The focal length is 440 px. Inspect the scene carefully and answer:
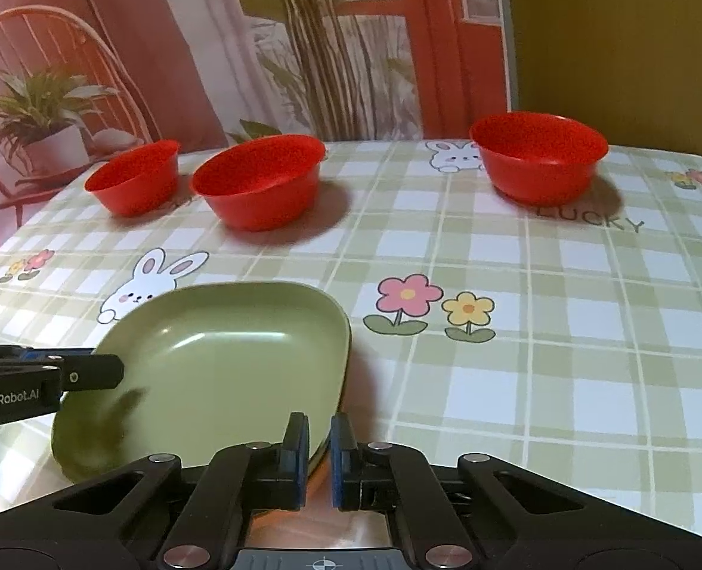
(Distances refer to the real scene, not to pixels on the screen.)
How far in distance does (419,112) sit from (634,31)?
0.291 m

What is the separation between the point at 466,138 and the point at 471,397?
0.390 m

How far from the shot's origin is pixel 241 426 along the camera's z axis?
18.7cm

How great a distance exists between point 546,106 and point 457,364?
0.389 meters

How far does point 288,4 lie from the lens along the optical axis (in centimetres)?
45.0

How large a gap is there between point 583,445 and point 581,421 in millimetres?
13

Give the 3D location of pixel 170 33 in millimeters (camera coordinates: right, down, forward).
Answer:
(-235, -347, 493)

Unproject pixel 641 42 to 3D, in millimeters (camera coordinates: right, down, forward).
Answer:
(332, -282, 366)

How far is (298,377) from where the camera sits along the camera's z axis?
20.2 cm

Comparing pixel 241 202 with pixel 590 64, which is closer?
pixel 241 202

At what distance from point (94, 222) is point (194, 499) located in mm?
498

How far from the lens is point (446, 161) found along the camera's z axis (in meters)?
0.429

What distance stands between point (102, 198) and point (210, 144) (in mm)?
250

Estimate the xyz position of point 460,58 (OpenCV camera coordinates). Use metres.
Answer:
(0.127, -0.260, 0.448)

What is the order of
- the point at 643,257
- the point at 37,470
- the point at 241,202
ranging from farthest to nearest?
the point at 241,202
the point at 643,257
the point at 37,470

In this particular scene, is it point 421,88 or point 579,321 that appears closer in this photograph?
point 579,321

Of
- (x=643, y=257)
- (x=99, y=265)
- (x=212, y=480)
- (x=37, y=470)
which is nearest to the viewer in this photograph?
(x=212, y=480)

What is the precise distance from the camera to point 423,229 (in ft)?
1.119

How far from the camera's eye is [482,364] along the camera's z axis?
0.234 m

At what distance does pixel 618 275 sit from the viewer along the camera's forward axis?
268 millimetres

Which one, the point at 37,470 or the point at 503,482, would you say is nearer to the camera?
the point at 503,482

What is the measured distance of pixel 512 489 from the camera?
0.076 metres

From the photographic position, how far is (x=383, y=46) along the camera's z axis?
0.464 metres
